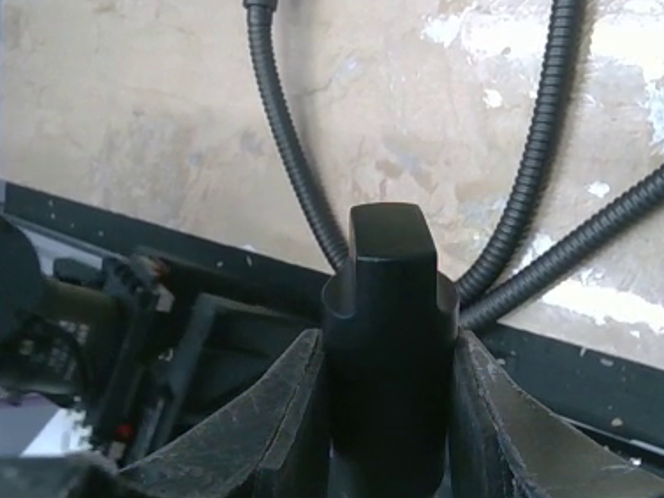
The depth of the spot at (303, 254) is 17 in.
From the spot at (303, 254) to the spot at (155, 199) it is 7 in.
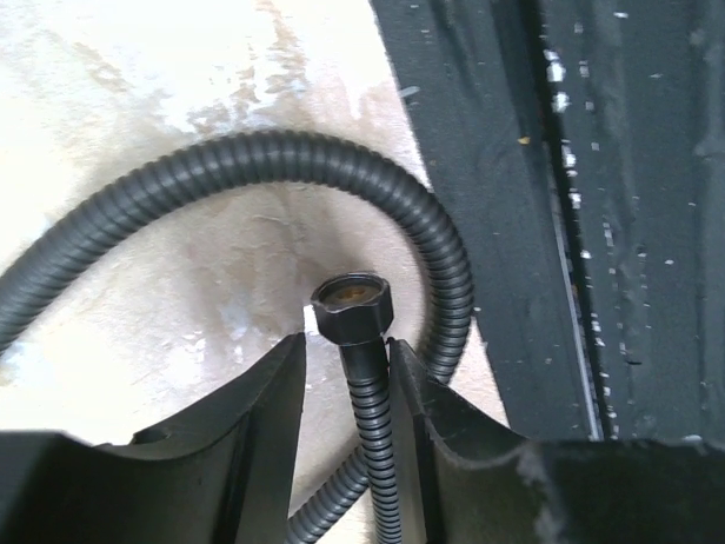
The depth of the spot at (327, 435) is 7 in.
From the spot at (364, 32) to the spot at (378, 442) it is 5 in.
